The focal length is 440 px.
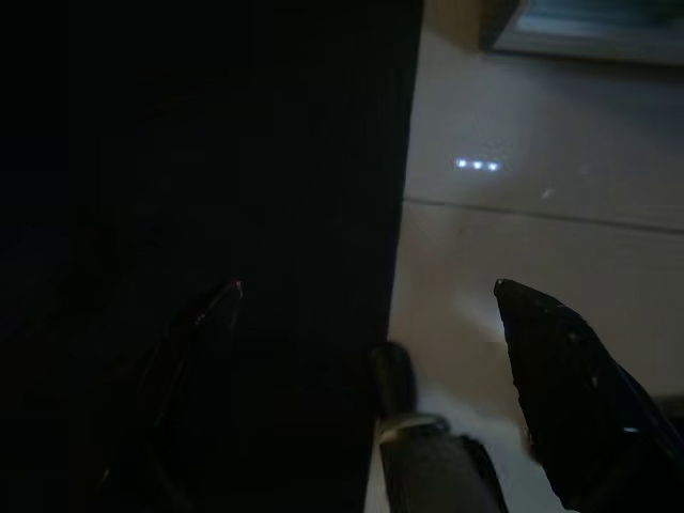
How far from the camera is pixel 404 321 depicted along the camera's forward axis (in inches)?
24.25

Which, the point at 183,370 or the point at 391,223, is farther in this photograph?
the point at 391,223

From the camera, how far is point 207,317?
8.7 cm

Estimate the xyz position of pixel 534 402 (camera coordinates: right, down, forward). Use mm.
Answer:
(39, 30, 90)

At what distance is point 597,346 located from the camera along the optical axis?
77 mm

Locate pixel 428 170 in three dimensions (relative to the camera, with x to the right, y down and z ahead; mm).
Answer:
(119, -123, 632)

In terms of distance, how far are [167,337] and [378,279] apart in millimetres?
547

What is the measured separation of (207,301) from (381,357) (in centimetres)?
53.7

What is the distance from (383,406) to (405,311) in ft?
0.434

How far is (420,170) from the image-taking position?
0.632m

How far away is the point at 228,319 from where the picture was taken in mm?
100

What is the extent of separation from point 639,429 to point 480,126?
24.84 inches

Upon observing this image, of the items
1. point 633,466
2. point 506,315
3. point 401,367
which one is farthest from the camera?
point 401,367

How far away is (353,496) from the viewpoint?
58.9 cm

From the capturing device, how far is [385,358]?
0.605 meters

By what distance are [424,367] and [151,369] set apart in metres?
0.571

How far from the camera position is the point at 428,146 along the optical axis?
24.97 inches

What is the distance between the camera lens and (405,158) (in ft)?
2.079

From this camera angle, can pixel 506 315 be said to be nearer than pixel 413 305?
Yes

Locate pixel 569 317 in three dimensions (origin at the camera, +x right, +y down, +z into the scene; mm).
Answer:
(43, 12, 84)

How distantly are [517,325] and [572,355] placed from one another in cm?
2.3

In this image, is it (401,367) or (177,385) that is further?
(401,367)

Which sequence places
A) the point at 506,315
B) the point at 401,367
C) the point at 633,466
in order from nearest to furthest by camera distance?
the point at 633,466 → the point at 506,315 → the point at 401,367
